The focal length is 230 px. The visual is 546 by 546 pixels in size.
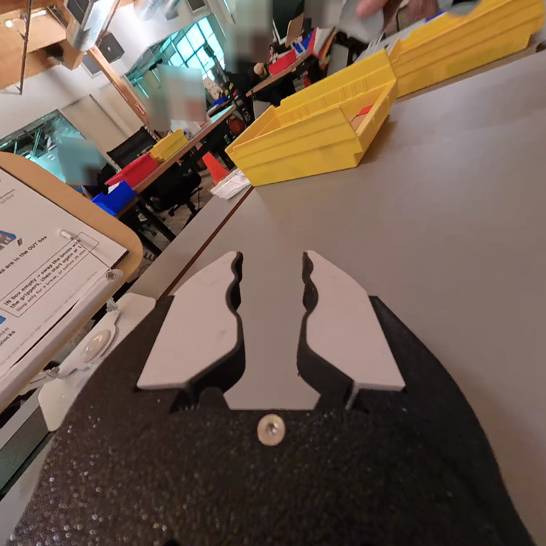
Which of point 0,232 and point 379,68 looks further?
point 379,68

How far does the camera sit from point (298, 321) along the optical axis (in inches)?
9.69

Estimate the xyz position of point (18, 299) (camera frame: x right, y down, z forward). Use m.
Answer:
(-0.310, 0.032, 0.280)

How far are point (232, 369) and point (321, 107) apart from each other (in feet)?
2.037

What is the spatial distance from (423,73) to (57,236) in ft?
2.922

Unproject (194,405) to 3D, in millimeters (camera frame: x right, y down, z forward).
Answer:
(-22, 38, 65)

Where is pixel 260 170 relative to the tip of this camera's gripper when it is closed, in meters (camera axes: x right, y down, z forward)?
(-0.028, -0.215, 0.365)

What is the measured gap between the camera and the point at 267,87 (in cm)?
283.9

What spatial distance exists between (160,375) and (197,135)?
2.152 m

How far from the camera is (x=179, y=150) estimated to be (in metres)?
1.740

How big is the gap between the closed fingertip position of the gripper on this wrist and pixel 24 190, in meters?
0.387

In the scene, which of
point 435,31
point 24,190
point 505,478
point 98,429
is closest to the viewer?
point 98,429

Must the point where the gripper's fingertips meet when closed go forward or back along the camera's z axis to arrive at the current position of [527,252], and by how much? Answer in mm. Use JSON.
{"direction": "forward", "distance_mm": 39}

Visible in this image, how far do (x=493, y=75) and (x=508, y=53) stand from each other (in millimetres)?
302

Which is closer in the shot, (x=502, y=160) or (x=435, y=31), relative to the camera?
(x=502, y=160)

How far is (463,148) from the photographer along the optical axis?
0.296m

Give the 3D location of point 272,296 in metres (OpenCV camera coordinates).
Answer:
(0.000, 0.030, 0.289)

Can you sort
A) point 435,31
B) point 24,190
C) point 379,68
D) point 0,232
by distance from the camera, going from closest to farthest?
1. point 0,232
2. point 24,190
3. point 379,68
4. point 435,31

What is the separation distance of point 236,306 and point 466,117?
0.450m

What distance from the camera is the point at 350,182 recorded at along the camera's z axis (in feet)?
1.222

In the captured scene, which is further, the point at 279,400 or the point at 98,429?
the point at 279,400

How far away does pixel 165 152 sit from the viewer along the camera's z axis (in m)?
1.679

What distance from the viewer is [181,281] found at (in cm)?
43.0

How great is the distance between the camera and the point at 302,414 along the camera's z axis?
52 mm

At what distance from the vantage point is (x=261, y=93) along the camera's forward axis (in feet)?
9.716

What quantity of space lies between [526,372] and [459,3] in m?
0.331

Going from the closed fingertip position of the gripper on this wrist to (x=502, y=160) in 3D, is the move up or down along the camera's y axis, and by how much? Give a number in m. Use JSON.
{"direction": "up", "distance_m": 0.113}
